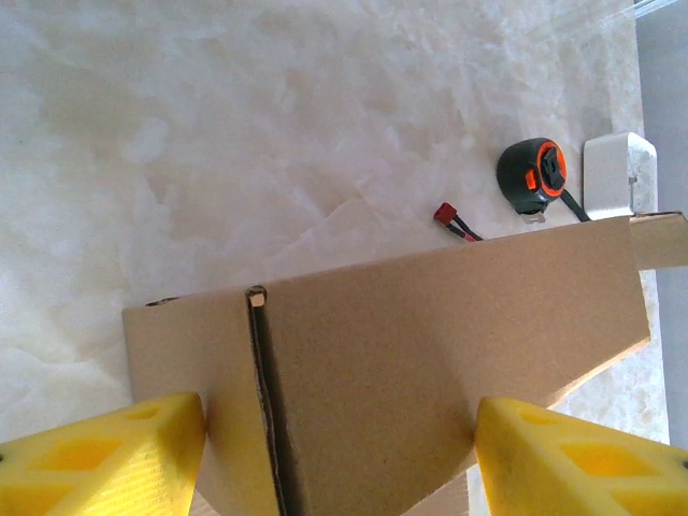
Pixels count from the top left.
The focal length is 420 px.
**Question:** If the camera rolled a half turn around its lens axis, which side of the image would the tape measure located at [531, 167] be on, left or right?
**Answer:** left

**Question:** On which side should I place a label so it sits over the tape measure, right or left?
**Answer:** right

